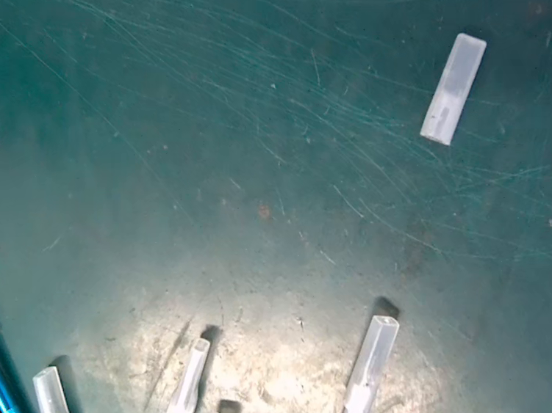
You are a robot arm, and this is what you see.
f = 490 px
[INFO] Euclidean the loose protective cap seen at (454, 90)–the whitish capped knife seen at (373, 365): 114mm.
[INFO] est. distance the surface at (268, 372) to the surface at (470, 318): 93mm.
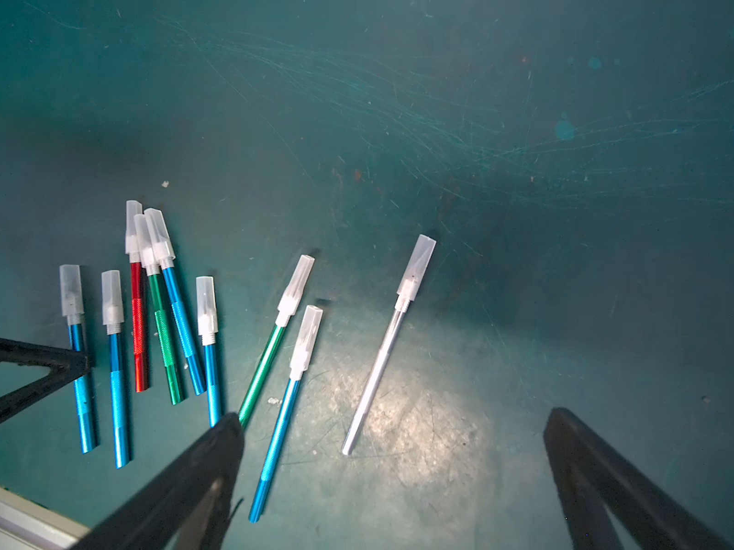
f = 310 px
[INFO] Euclidean the whitish knife seen at (379, 366)–the red knife seen at (139, 334): 193mm.
[INFO] est. distance the dark green tabletop seen at (567, 190) to the translucent whitish protective cap seen at (113, 298): 348mm.
